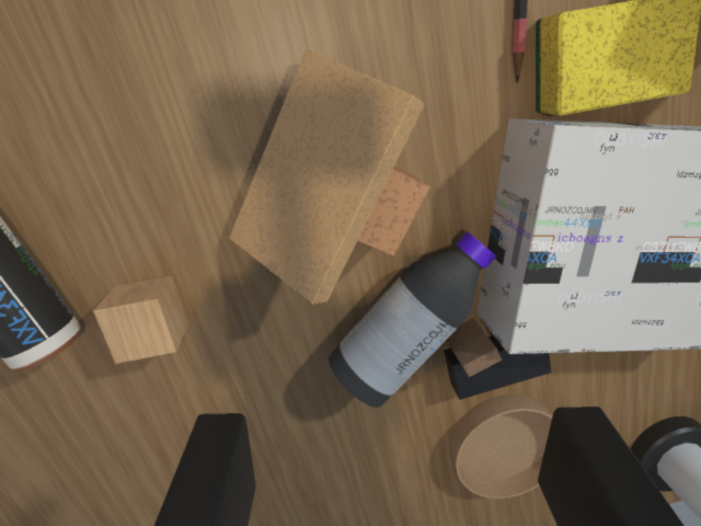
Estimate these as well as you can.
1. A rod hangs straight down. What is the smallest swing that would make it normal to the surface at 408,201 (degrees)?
0
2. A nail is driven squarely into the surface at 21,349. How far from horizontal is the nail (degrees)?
82
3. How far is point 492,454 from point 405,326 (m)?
0.23
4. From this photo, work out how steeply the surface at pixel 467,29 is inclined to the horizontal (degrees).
0
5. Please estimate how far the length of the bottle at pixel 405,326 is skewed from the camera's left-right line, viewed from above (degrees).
50
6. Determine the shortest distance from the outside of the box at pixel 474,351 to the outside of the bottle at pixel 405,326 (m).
0.02
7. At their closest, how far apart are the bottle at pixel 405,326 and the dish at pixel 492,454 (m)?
0.10
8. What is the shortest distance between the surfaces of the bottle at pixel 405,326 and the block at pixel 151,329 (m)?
0.12
